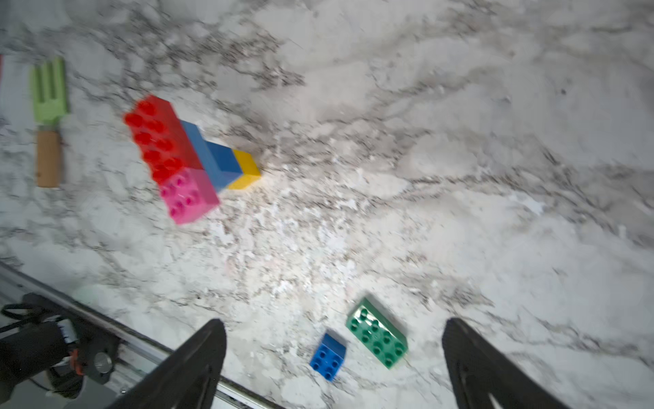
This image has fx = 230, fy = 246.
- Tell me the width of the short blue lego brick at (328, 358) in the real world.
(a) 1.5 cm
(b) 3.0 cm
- b
